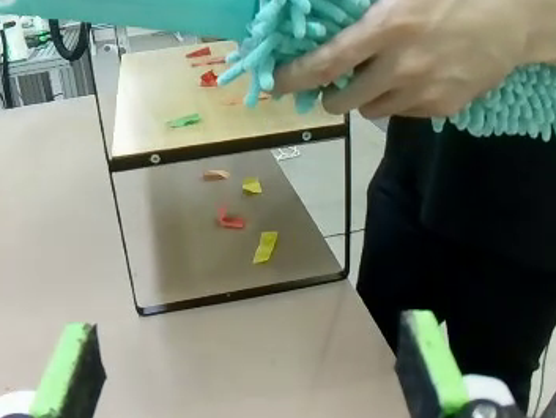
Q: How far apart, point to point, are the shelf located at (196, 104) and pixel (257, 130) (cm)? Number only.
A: 10.9
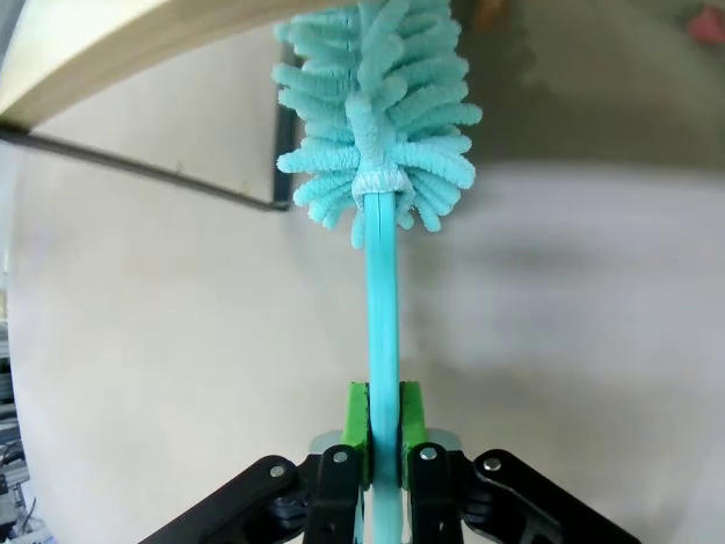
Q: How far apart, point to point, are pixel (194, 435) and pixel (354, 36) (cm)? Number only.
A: 26.8
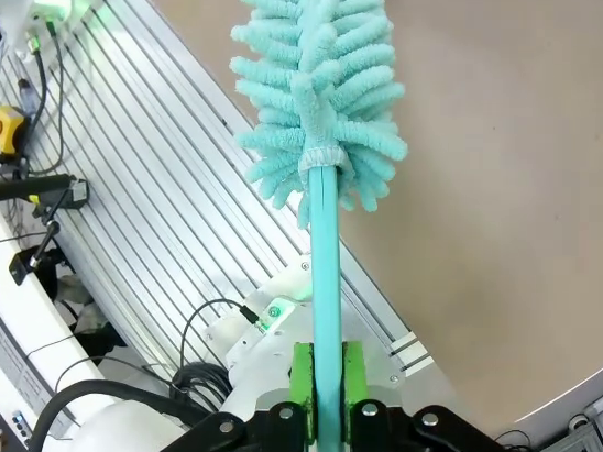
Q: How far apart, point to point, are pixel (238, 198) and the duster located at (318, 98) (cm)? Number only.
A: 44.2
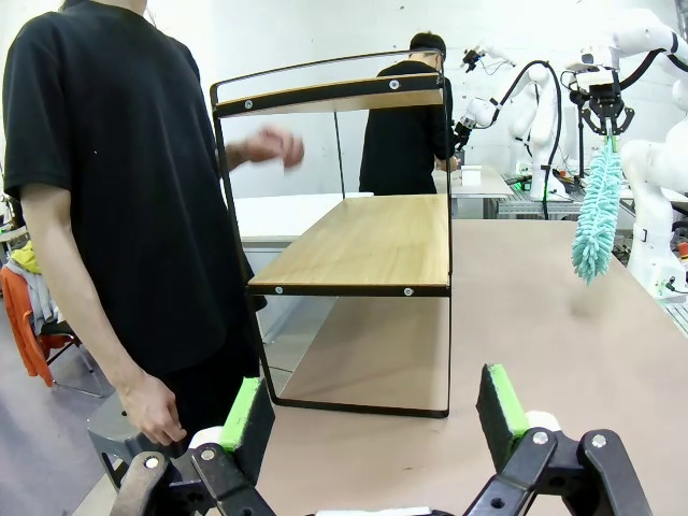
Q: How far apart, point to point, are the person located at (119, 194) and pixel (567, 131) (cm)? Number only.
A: 290.5
